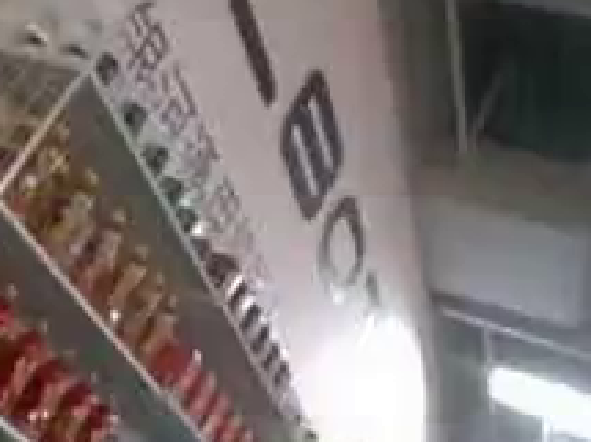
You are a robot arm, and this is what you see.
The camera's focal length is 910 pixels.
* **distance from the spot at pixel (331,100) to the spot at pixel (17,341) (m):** 2.10
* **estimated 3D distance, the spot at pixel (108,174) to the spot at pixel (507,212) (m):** 3.08
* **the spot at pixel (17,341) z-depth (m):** 1.99
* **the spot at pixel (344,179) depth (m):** 4.18
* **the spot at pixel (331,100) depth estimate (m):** 3.80
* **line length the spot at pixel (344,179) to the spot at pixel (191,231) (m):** 1.89
